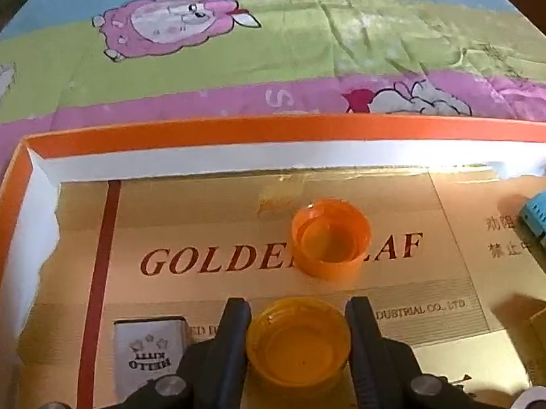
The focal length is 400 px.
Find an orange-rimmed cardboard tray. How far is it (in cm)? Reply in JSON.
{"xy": [305, 129], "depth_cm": 16.1}
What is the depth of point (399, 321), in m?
0.14
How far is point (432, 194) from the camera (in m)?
0.18
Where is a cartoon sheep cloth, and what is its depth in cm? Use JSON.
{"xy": [240, 25], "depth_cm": 26.3}
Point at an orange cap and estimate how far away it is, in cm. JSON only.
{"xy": [331, 240], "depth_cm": 15.3}
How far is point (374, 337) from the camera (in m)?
0.10
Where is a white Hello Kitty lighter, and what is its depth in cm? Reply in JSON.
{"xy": [148, 354], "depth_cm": 11.2}
